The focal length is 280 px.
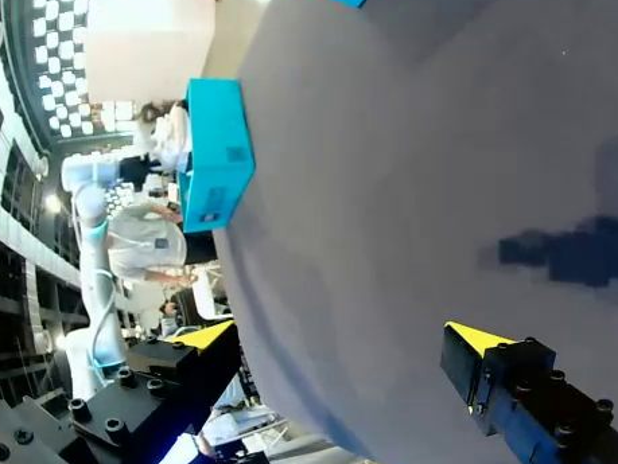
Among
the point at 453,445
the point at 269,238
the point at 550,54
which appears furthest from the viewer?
the point at 269,238

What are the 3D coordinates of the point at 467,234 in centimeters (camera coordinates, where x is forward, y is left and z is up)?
(21.7, -13.6, -0.3)

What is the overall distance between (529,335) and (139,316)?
8.10m

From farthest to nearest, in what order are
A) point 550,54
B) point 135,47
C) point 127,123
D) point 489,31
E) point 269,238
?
1. point 127,123
2. point 135,47
3. point 269,238
4. point 489,31
5. point 550,54

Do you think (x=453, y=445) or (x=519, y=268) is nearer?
(x=519, y=268)

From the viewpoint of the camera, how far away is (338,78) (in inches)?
13.25

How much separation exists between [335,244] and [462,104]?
247 mm

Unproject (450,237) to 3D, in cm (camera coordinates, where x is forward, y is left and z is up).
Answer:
(23.3, -12.7, -0.5)

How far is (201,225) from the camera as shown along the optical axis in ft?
2.70

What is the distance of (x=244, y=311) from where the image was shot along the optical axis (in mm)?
876

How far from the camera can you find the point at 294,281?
518mm

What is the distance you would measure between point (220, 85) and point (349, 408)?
796mm

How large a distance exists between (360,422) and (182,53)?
6.01 m

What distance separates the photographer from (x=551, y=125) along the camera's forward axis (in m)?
0.14

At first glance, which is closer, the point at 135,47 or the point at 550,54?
the point at 550,54

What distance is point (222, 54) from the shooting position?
12.126 feet

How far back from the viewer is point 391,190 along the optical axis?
28.9cm

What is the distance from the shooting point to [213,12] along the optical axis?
13.487ft

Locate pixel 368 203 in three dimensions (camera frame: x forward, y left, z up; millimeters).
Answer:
(323, -69, 33)

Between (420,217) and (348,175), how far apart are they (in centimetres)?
12.1

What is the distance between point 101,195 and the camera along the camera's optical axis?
66.5 cm

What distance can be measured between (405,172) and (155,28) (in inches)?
230.58
